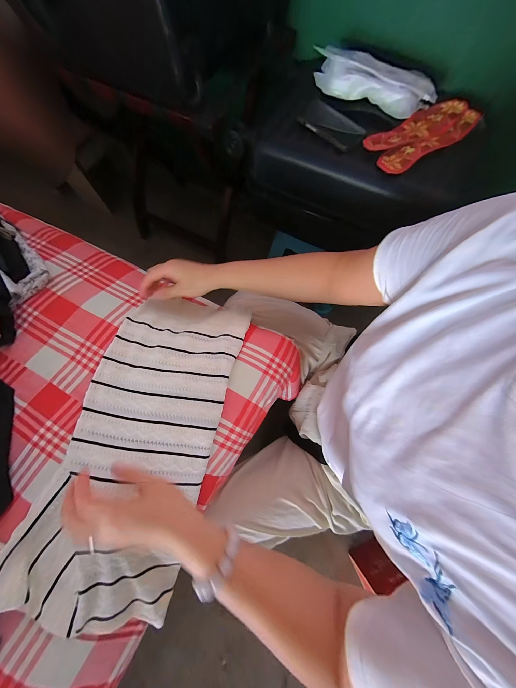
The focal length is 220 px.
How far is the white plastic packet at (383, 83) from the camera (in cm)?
47.9
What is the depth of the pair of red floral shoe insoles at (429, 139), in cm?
46.8
